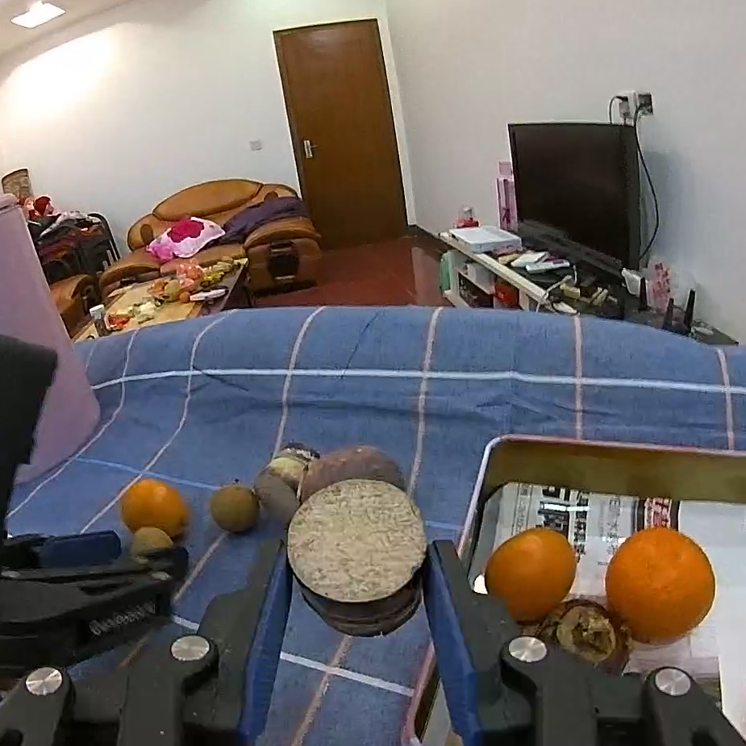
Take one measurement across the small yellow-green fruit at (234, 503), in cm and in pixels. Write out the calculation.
Real size ≈ 2.6 cm
Edges: (234, 483), (234, 532)
Size in pixels = 532 − 483 = 49 px
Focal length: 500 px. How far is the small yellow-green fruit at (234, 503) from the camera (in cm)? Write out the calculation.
Depth = focal length × real size / size in pixels = 500 × 2.6 / 49 = 26.5 cm
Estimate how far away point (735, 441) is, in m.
0.207
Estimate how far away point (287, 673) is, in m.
0.182
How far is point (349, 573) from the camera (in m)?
0.108
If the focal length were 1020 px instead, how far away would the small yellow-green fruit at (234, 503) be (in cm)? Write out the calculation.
Depth = focal length × real size / size in pixels = 1020 × 2.6 / 49 = 54.1 cm
